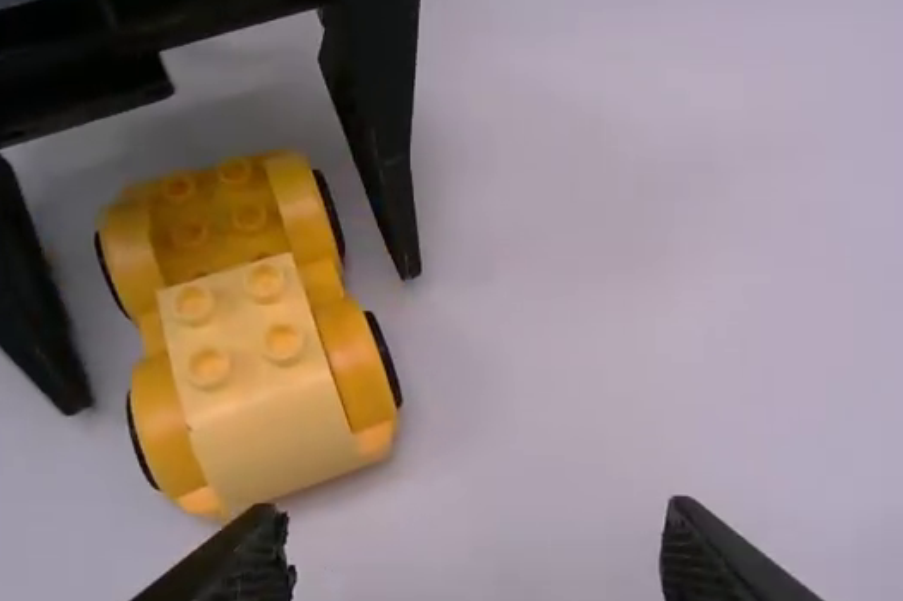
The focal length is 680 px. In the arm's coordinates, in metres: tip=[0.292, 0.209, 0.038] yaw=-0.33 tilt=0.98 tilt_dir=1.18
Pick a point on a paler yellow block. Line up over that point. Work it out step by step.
Paler yellow block: pixel (265, 394)
Where the gripper would land: (452, 595)
Offset right in the picture ≈ -0.043 m
Offset up in the picture ≈ 0.037 m
Picture right, in the arm's axes = (cos(yaw), sin(yaw)) = (cos(-0.33), sin(-0.33)) = (0.946, -0.324)
Picture up, in the arm's axes = (-sin(yaw), cos(yaw)) = (0.324, 0.946)
Move = offset right · picture right + offset up · picture up = -0.043 · (0.946, -0.324) + 0.037 · (0.324, 0.946) = (-0.029, 0.049) m
Goal = tip + move = (0.292, 0.209) + (-0.029, 0.049) = (0.263, 0.258) m
Length of the move = √((-0.029)² + 0.049²) = 0.057 m
Lined up to begin with (within 0.02 m)? 0.057 ≥ 0.02, so no
